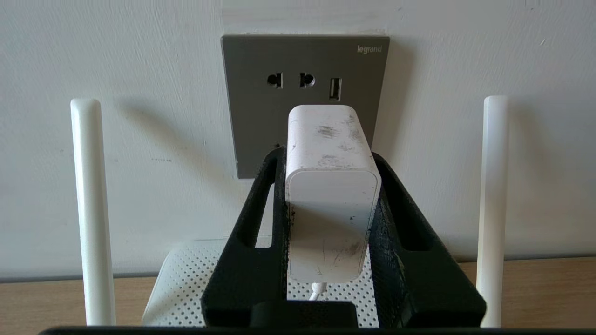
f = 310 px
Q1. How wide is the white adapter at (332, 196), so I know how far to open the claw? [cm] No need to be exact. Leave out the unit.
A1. 3

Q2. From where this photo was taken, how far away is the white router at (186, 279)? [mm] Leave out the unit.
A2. 216

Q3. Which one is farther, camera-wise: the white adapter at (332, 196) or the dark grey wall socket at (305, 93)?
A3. dark grey wall socket

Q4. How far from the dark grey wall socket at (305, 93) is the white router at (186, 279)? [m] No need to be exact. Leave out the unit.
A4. 0.15

